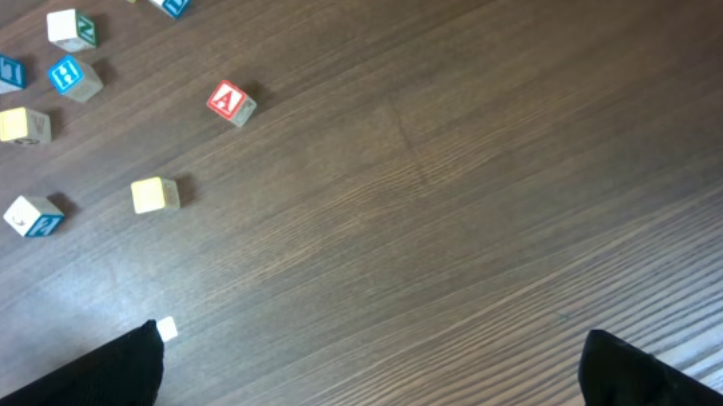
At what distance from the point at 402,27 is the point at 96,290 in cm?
41.0

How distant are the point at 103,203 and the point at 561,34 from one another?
1.626 ft

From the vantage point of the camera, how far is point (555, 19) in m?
0.419

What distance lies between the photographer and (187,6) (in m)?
0.461

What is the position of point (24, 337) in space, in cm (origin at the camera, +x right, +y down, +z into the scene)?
(-34.3, 13.7, 45.0)

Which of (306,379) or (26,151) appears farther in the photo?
(26,151)

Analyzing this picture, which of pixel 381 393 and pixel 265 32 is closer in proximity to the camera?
pixel 381 393

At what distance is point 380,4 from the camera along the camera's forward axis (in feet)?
1.439

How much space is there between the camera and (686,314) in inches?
15.14

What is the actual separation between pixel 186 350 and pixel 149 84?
0.906 ft

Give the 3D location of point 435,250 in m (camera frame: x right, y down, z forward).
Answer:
(0.070, 0.045, 0.413)

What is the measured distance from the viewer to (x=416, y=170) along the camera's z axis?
0.422 meters

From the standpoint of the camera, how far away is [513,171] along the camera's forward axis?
411 millimetres

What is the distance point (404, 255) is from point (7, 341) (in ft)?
1.360

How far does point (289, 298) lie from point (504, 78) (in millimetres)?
301

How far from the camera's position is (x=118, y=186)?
45.3 centimetres

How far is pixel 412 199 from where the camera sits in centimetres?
42.0

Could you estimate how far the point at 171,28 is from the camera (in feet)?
1.510

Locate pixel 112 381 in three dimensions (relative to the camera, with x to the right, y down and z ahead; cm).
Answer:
(-4.5, 3.2, 7.9)

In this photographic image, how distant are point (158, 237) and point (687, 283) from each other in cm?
50.8

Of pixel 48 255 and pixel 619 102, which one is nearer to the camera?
pixel 619 102
